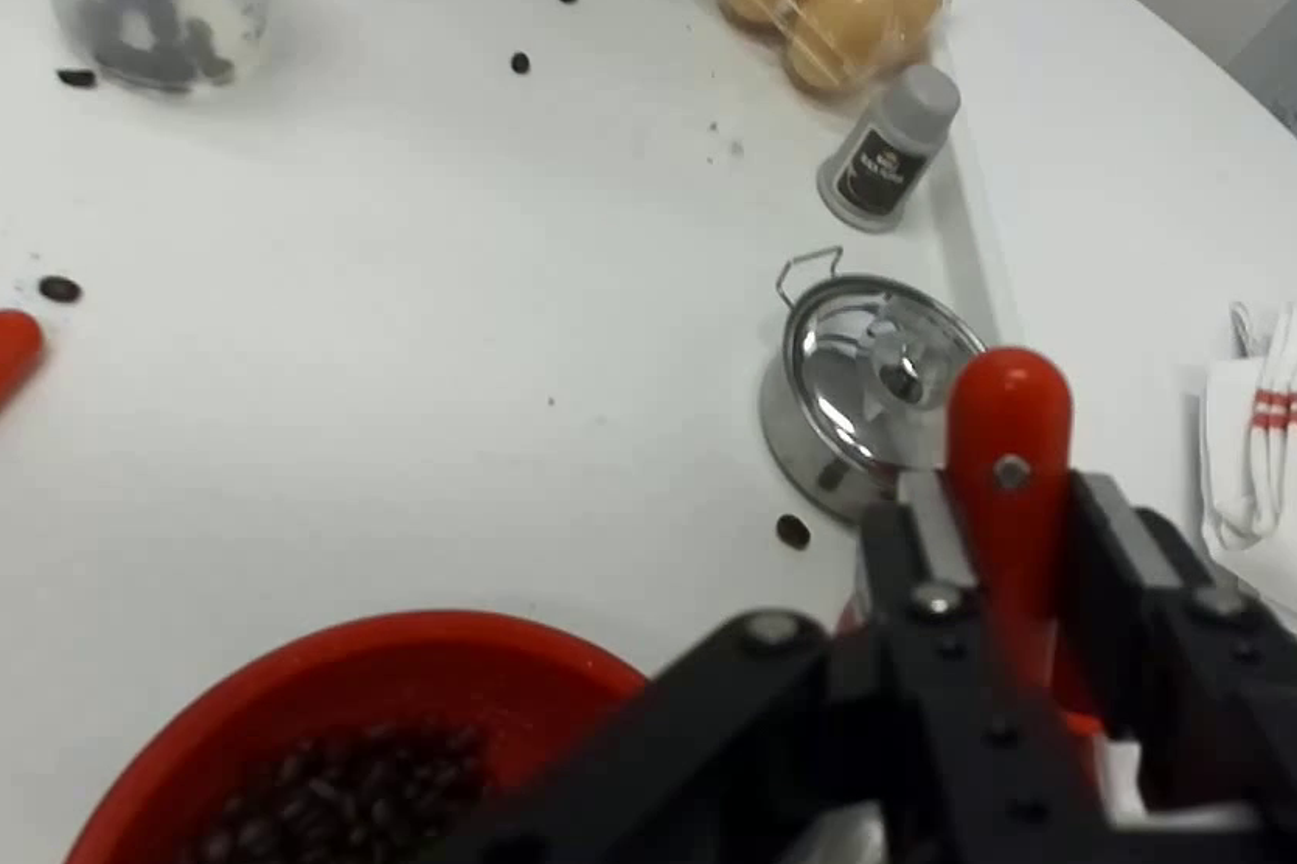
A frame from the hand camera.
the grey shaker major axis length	78 mm
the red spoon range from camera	162 mm
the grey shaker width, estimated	37 mm
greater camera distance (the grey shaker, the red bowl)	the grey shaker
